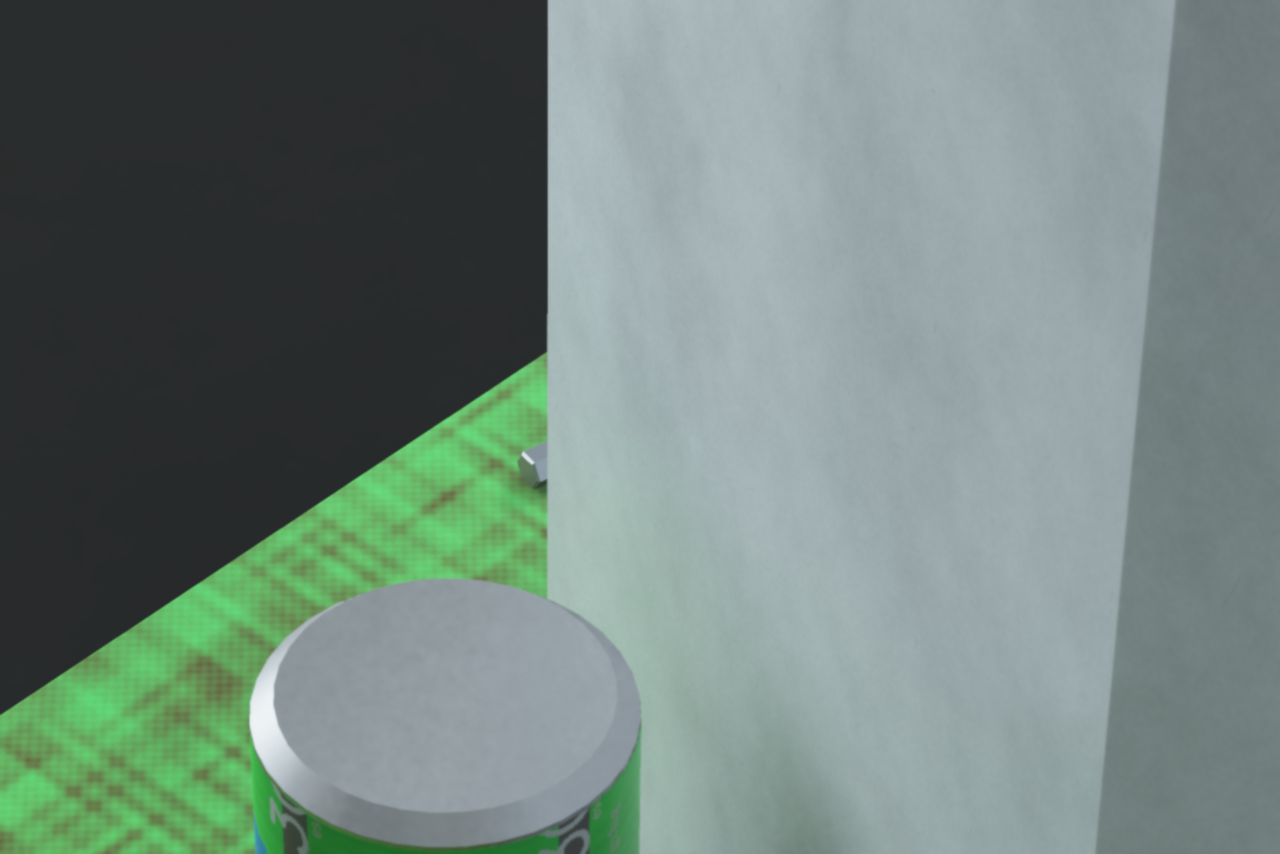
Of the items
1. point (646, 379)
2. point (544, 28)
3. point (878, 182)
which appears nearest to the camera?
point (878, 182)

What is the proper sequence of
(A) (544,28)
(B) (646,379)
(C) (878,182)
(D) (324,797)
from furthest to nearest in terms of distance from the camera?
1. (A) (544,28)
2. (B) (646,379)
3. (D) (324,797)
4. (C) (878,182)

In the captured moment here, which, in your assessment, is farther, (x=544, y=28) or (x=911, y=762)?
(x=544, y=28)

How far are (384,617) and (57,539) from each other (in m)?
1.232

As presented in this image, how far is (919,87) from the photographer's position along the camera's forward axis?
2.525ft

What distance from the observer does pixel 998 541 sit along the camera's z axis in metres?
0.780

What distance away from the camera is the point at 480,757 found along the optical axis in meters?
0.878

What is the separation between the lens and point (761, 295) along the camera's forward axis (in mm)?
863

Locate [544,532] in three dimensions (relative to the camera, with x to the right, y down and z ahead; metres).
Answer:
(-0.020, 0.022, 1.107)

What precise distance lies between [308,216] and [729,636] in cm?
137.8

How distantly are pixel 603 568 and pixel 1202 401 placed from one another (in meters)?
0.325

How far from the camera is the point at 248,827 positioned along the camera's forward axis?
1.039 meters

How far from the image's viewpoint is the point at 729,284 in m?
0.878

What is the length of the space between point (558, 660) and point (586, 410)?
0.093m

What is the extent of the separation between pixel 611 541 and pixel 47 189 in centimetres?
134.5

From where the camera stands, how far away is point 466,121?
2339 millimetres

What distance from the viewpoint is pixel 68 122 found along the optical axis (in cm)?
233.5

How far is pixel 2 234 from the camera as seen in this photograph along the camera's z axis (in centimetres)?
227.3

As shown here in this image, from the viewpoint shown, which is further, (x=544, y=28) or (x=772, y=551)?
(x=544, y=28)

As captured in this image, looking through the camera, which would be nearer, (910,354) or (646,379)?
(910,354)

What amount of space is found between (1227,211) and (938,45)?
10.9 centimetres

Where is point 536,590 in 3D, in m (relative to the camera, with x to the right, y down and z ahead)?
(-0.021, 0.034, 1.093)

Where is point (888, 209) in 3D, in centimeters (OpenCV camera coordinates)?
(3.7, -3.3, 79.4)
